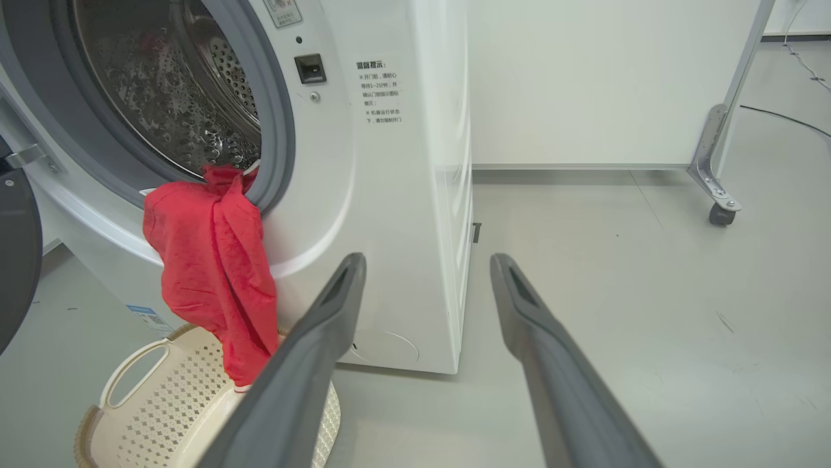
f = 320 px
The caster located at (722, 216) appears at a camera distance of 62 cm.
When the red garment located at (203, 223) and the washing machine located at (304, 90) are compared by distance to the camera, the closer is the washing machine.
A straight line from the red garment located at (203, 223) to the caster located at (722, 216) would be 89 cm long.
